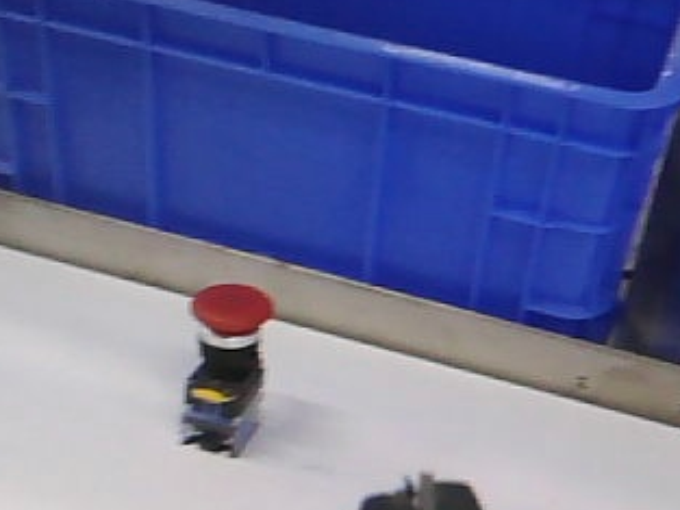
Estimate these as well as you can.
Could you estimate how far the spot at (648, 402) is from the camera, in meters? Around 0.582 meters.
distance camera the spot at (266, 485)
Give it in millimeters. Around 505 millimeters.
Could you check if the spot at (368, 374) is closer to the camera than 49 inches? Yes.
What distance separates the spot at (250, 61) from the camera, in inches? Around 22.6 inches.
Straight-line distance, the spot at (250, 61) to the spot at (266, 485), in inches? Around 8.7 inches.
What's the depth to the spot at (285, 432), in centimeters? Around 54.1 centimeters.
